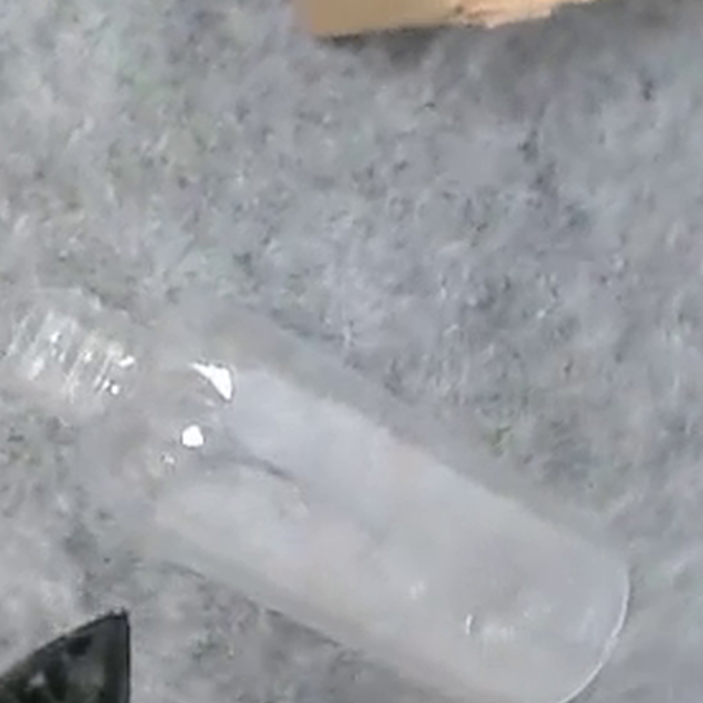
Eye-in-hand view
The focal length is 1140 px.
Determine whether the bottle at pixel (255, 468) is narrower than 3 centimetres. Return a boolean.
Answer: false
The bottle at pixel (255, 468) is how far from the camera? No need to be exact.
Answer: 21 centimetres
